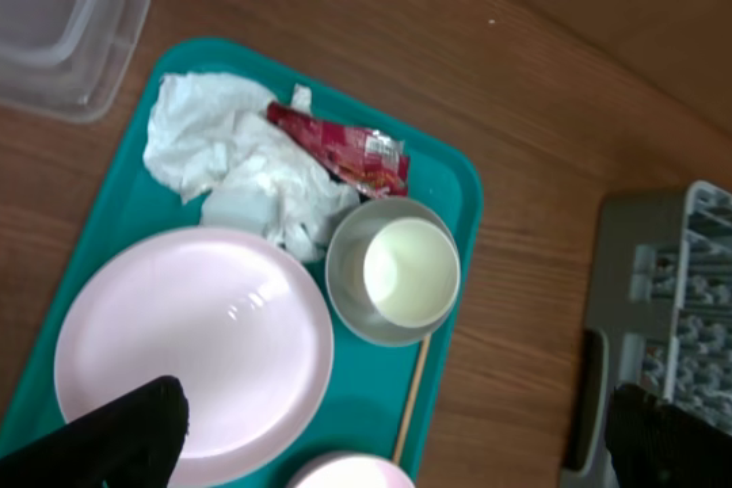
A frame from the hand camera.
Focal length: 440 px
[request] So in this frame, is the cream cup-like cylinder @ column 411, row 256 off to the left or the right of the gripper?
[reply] Right.
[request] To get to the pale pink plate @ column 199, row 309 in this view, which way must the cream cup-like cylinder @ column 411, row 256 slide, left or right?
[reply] Left.
